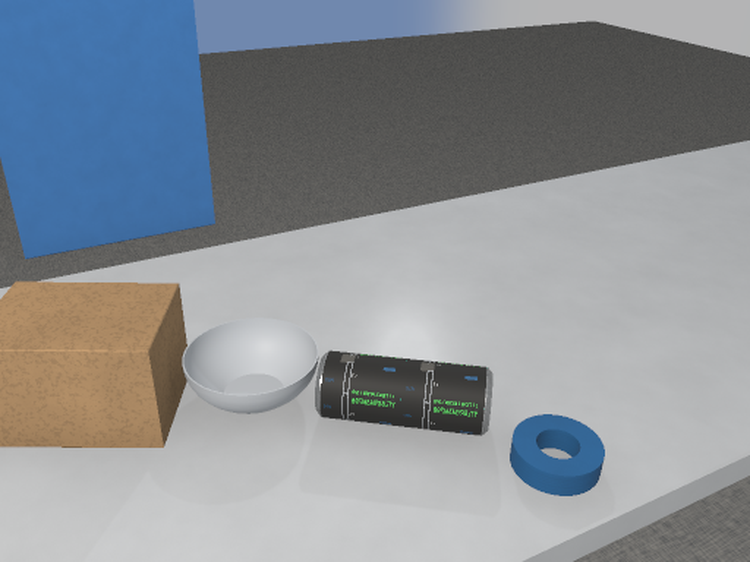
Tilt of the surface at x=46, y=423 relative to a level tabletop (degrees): 90
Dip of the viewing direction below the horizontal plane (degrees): 29
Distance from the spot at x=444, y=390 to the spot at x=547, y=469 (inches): 4
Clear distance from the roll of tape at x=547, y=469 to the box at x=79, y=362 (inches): 10
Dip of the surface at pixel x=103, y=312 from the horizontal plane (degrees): 0
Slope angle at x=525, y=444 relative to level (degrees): 0
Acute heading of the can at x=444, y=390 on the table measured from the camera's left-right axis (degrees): 9
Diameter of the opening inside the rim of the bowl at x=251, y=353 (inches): 4
